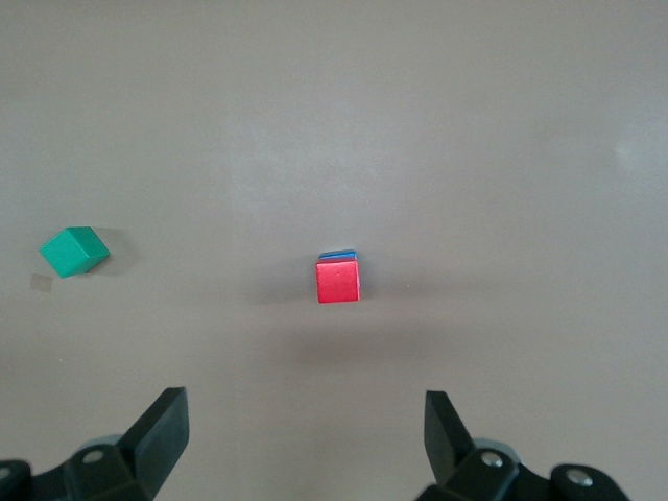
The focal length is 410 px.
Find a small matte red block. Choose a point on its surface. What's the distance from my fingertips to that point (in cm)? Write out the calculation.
Where the fingertips would meet: at (310, 399), depth ≈ 16.4 cm
Small matte red block: at (337, 276), depth ≈ 47.6 cm
Ahead = object depth - fingertip depth = 47.6 - 16.4 = 31.2 cm
Right of the fingertips ≈ 1.2 cm
Down from the fingertips ≈ -3.2 cm
Total distance = √(ahead² + right² + down²) = √(31.2² + 1.2² + (-3.2)²) = 31.4 cm
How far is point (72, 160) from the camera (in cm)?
56.1
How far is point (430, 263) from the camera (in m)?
0.58
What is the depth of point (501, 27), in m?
0.55
